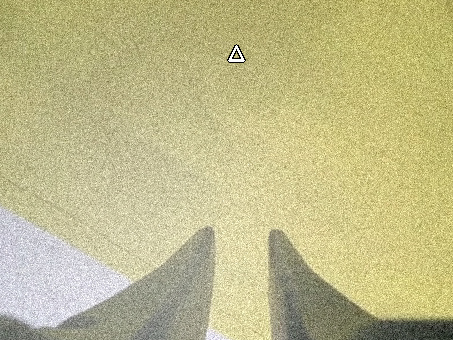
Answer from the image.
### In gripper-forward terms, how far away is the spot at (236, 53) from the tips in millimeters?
61

